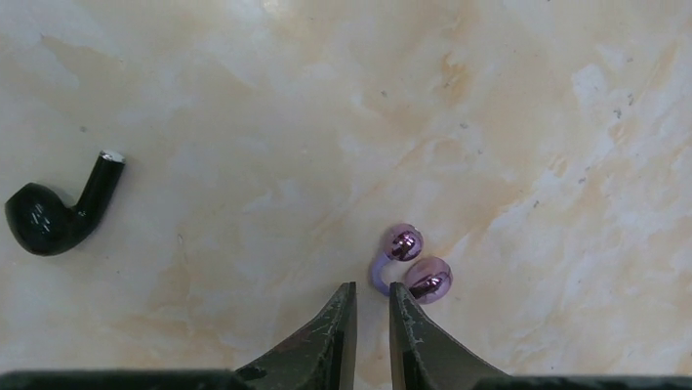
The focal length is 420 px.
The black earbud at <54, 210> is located 3.7 inches from the end effector's fingertips.
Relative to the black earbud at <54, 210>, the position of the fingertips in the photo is lower.
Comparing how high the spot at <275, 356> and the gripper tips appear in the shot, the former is lower.
